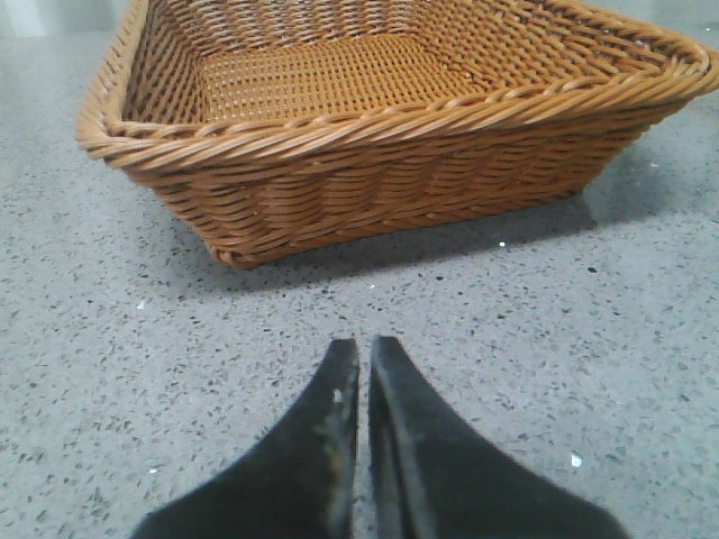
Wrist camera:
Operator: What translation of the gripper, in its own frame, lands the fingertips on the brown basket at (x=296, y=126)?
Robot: left by 1.9 cm, then up by 4.6 cm, then forward by 7.8 cm
